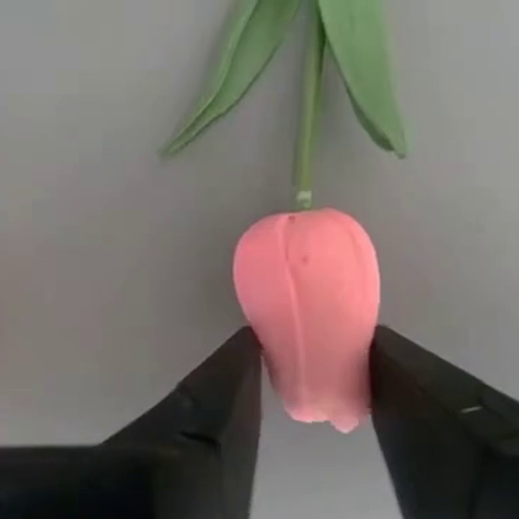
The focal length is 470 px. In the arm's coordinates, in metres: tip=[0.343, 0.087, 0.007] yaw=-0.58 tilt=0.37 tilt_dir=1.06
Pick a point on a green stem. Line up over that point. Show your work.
Green stem: at (315, 48)
Spot straight below the gripper: (313, 343)
Offset right in the image: about 0.001 m
Offset up in the image: about 0.069 m
Image right, in the arm's axes = (cos(yaw), sin(yaw)) = (cos(-0.58), sin(-0.58)) = (0.836, -0.548)
Image up, in the arm's axes = (-sin(yaw), cos(yaw)) = (0.548, 0.836)
Move = offset right * image right + offset up * image up = 0.001 * (0.836, -0.548) + 0.069 * (0.548, 0.836) = (0.039, 0.057) m
Target = tip + move = (0.343, 0.087) + (0.039, 0.057) = (0.382, 0.144) m
Distance to move = sqrt(0.039^2 + 0.057^2) = 0.069 m
Lined up before moving (within 0.02 m)? 0.069 >= 0.02, so no
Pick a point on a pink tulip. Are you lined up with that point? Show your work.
Pink tulip: at (305, 264)
Spot straight below the gripper: (313, 343)
Offset right in the image: about -0.003 m
Offset up in the image: about 0.019 m
Image right, in the arm's axes = (cos(yaw), sin(yaw)) = (cos(-0.58), sin(-0.58)) = (0.836, -0.548)
Image up, in the arm's axes = (-sin(yaw), cos(yaw)) = (0.548, 0.836)
Move = offset right * image right + offset up * image up = -0.003 * (0.836, -0.548) + 0.019 * (0.548, 0.836) = (0.008, 0.018) m
Target = tip + move = (0.343, 0.087) + (0.008, 0.018) = (0.351, 0.105) m
Distance to move = sqrt(0.008^2 + 0.018^2) = 0.01970 m
Lined up (within 0.02 m)? 0.01970 < 0.02, so yes
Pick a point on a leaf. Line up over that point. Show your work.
Leaf: at (254, 24)
Spot straight below the gripper: (313, 343)
Offset right in the image: about -0.014 m
Offset up in the image: about 0.074 m
Image right, in the arm's axes = (cos(yaw), sin(yaw)) = (cos(-0.58), sin(-0.58)) = (0.836, -0.548)
Image up, in the arm's axes = (-sin(yaw), cos(yaw)) = (0.548, 0.836)
Move = offset right * image right + offset up * image up = -0.014 * (0.836, -0.548) + 0.074 * (0.548, 0.836) = (0.029, 0.070) m
Target = tip + move = (0.343, 0.087) + (0.029, 0.070) = (0.372, 0.157) m
Distance to move = sqrt(0.029^2 + 0.070^2) = 0.076 m
Lined up before moving (within 0.02 m)? 0.076 >= 0.02, so no
